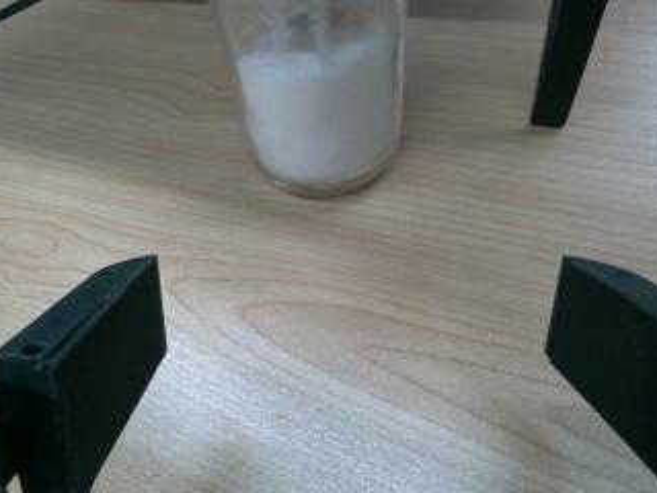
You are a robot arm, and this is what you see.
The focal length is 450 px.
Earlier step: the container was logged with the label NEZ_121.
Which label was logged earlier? The label logged earlier was NEZ_121.
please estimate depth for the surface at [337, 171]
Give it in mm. 220
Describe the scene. A clear container partly filled with a white substance stands on a light wood-grain surface. Two black gripper jaws reach in from the left and right edges. A dark, narrow leg-like object is visible at the upper right.
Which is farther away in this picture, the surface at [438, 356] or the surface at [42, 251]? surface at [42, 251]
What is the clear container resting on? The clear container is resting on a light wood-grain surface.
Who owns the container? I can't tell from the photo who owns it.
